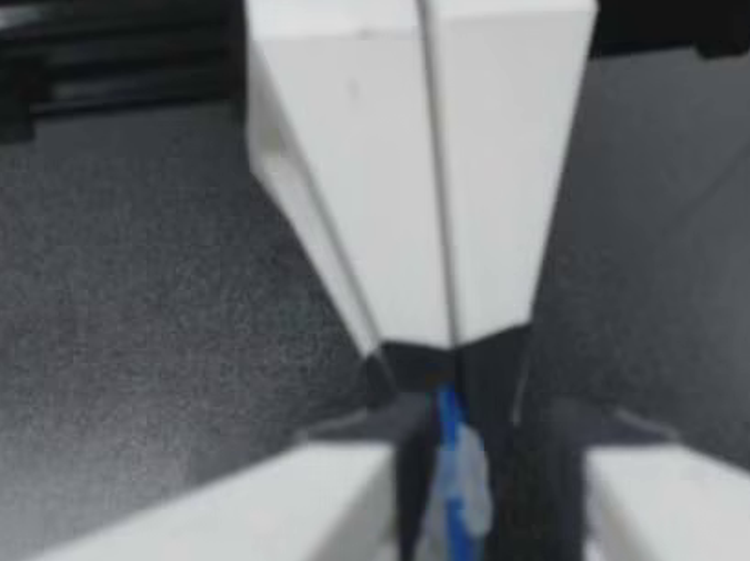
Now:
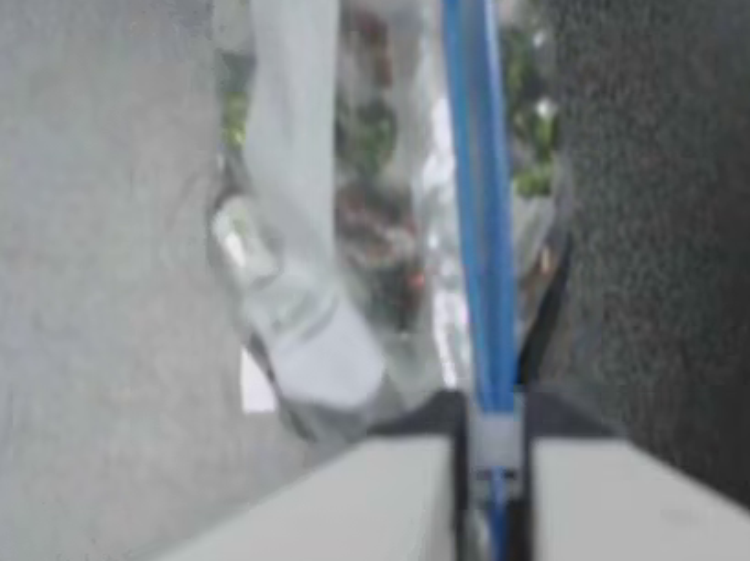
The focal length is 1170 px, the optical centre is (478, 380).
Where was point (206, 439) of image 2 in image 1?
out of view
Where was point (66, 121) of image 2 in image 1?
out of view
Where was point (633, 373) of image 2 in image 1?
out of view
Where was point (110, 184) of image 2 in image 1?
out of view
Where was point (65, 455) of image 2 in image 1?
out of view
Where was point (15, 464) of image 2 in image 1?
out of view
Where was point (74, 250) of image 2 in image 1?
out of view
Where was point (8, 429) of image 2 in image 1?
out of view
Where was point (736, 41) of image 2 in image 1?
out of view
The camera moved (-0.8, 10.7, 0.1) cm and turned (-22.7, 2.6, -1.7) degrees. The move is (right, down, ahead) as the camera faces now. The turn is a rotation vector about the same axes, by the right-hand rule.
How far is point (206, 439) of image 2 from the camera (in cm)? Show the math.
Same point in image 1: out of view, so can't triangulate
Estimated depth: about 22.3 cm
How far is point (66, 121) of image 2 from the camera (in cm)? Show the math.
Same point in image 1: out of view, so can't triangulate
Estimated depth: about 22.7 cm
